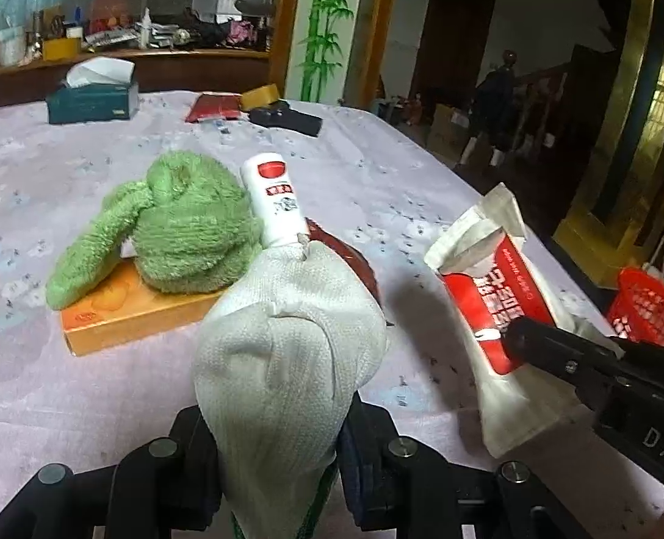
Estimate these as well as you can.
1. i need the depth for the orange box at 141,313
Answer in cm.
16.8
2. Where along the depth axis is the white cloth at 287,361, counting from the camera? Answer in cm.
8.4
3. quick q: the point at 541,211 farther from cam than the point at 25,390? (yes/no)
yes
